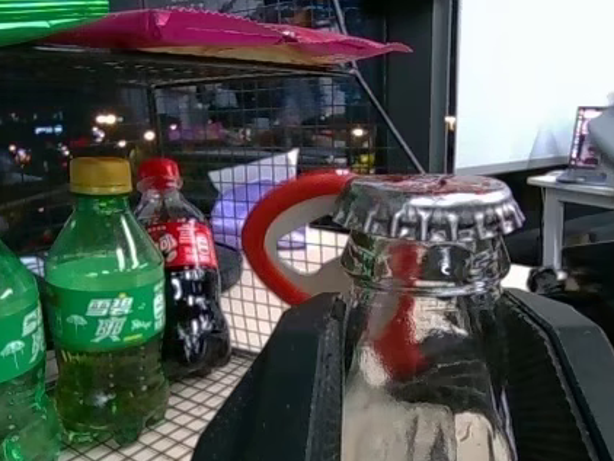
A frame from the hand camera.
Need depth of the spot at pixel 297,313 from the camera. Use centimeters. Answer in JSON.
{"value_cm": 9.6}
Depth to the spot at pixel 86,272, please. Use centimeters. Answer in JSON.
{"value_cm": 31.3}
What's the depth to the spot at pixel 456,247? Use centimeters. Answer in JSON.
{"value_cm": 8.7}
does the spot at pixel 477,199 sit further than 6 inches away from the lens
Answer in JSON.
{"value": false}
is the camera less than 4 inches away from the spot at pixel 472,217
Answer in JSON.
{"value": true}
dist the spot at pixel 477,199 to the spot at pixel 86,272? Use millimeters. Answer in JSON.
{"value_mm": 267}
